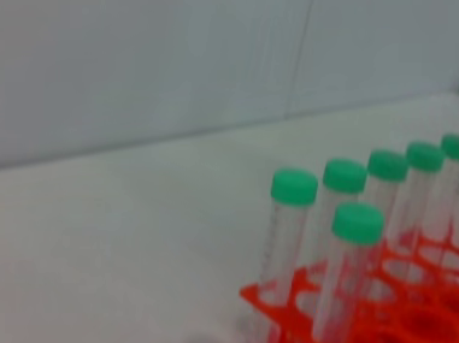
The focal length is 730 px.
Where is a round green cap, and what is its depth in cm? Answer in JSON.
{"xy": [358, 223], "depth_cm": 30.8}
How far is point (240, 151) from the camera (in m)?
0.68
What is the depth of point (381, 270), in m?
0.41
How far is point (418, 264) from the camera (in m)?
0.43
